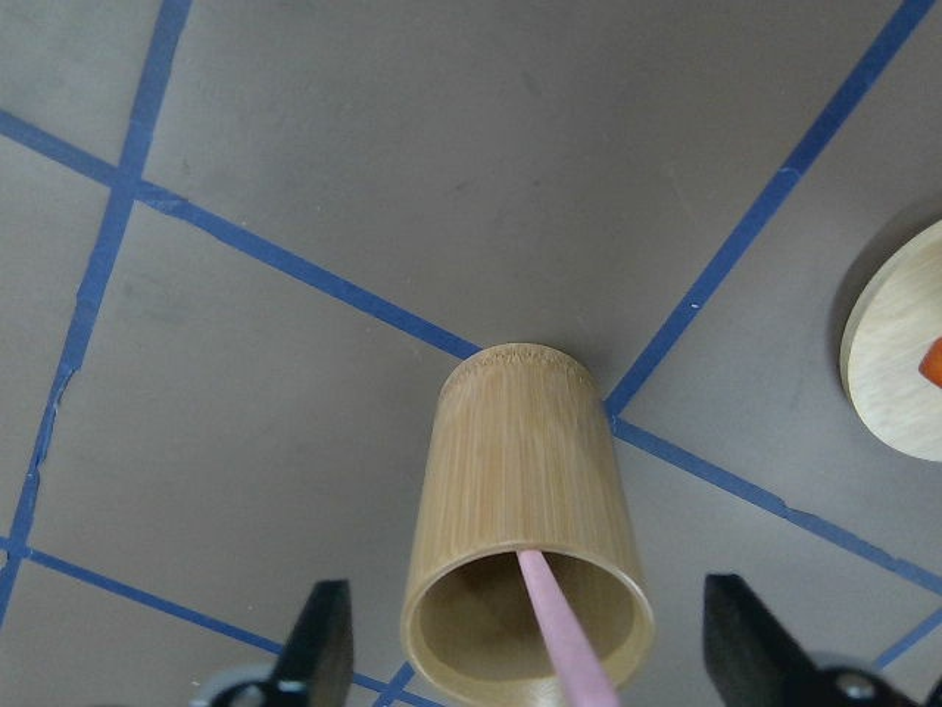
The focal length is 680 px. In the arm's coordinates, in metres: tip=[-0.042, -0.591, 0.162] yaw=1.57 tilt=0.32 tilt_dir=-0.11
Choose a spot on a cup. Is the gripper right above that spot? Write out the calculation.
Cup: at (521, 475)
Where the gripper would land: (524, 600)
Error right in the image ≈ 0.001 m
Error up in the image ≈ -0.014 m (measured in the arm's xy plane; from this camera angle, the point appears above the landing spot)
Image right, in the arm's axes = (cos(yaw), sin(yaw)) = (cos(1.57), sin(1.57)) = (0.001, 1.000)
Image up, in the arm's axes = (-sin(yaw), cos(yaw)) = (-1.000, 0.001)
Move = error right * image right + error up * image up = 0.001 * (0.001, 1.000) + (-0.014) * (-1.000, 0.001) = (0.014, 0.001) m
New position = tip + move = (-0.042, -0.591) + (0.014, 0.001) = (-0.028, -0.590) m
Length of the move = sqrt(0.014^2 + 0.001^2) = 0.014 m
Lined up (within 0.02 m)? 0.014 < 0.02, so yes
